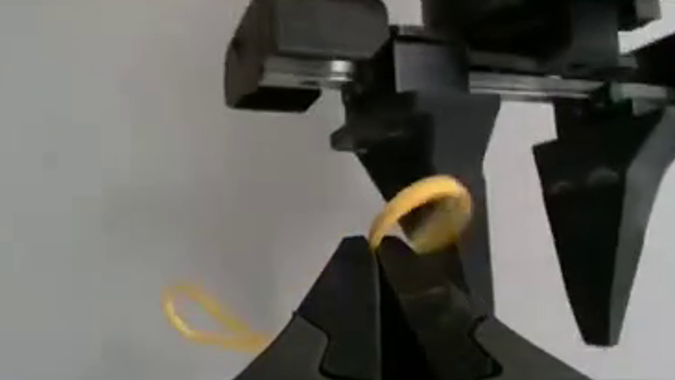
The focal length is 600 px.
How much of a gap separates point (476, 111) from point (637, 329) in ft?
0.734

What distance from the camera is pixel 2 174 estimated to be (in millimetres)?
268

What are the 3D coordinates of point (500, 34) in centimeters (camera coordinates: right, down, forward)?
(4.5, -4.3, 16.5)

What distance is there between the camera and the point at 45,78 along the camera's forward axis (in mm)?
291

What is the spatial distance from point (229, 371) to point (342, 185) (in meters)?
0.106

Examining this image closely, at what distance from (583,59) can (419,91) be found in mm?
51

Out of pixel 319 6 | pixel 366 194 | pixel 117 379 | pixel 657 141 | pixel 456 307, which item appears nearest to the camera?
pixel 456 307

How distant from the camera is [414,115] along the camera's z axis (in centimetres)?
15.3

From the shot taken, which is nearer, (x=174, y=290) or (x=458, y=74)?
(x=458, y=74)

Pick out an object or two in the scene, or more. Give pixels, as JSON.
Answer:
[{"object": "yellow rubber band", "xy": [423, 214]}]

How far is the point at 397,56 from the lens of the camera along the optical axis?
0.143 meters

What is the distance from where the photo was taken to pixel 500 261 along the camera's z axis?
0.318m

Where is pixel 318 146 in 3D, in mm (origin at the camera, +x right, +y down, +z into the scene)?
(-11, -23, 315)

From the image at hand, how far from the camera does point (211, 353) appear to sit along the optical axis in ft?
0.858

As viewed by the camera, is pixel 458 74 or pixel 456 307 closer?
pixel 456 307

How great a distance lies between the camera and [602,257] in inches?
7.74

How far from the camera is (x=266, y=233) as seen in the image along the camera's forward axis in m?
0.290

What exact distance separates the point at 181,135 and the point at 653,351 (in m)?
0.267
